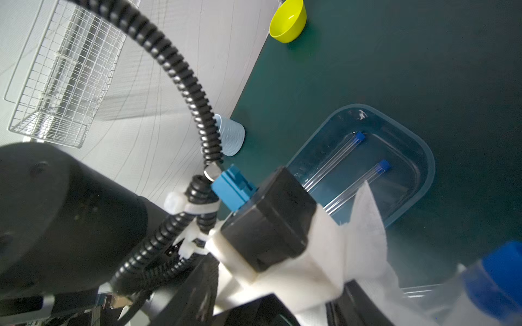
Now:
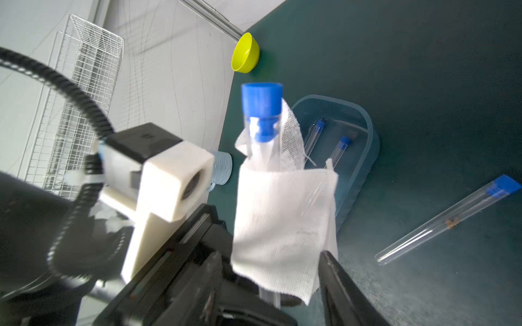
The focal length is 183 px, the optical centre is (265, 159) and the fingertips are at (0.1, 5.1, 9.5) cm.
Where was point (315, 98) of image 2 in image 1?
[370, 111]
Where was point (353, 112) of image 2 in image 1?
[410, 143]
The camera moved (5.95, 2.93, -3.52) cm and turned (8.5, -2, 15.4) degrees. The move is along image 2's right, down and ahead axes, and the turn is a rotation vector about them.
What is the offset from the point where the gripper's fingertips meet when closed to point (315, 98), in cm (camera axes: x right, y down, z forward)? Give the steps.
In image 1: (370, 111)
Lens distortion: small
Corrected for the turn = (370, 111) rotated by (-8.5, 2, -15.4) degrees = (362, 112)
Parallax in x = 362 - 315 = 47 px
Pixels from centre = 362 - 265 = 97 px
Depth = (focal length * move right - pixels from centre * move ahead) / parallax = (183 * 5.95 - 97 * (-3.52)) / 47 = (1088.85 - (-341.44)) / 47 = 1430.29 / 47 = 30.4 cm
Right of the camera ~ 8.2 cm
Down from the camera ~ -9.4 cm
Offset = (right, down, depth) - fingertips = (8.2, -9.4, 30.4) - (0.1, 5.1, 9.5) = (8.1, -14.5, 20.9) cm
Between the fingers? no
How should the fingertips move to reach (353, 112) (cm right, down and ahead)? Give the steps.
In image 1: (410, 143)
Lens distortion: small
Corrected for the turn = (410, 143) rotated by (-8.5, 2, -15.4) degrees = (412, 131)
Parallax in x = 412 - 353 = 59 px
Pixels from centre = 412 - 265 = 147 px
Depth = (focal length * move right - pixels from centre * move ahead) / parallax = (183 * 5.95 - 147 * (-3.52)) / 59 = (1088.85 - (-517.44)) / 59 = 1606.29 / 59 = 27.2 cm
Right of the camera ~ 13.0 cm
Down from the camera ~ -6.5 cm
Offset = (right, down, depth) - fingertips = (13.0, -6.5, 27.2) - (0.1, 5.1, 9.5) = (12.9, -11.6, 17.7) cm
Between the fingers? no
